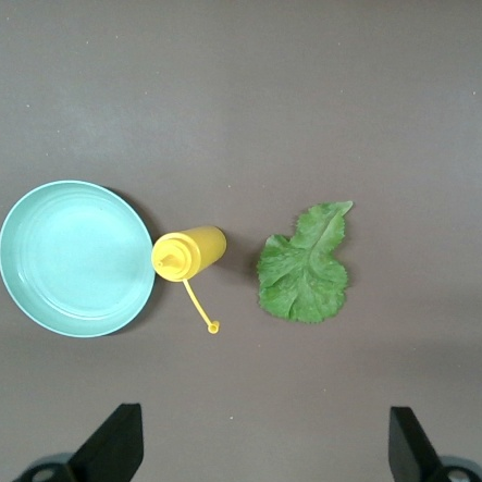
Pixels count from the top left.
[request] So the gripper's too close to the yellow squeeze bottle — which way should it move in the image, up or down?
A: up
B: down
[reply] B
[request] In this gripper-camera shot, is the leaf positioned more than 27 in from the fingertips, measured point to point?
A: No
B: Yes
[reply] A
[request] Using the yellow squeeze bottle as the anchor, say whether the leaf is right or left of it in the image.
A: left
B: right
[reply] B
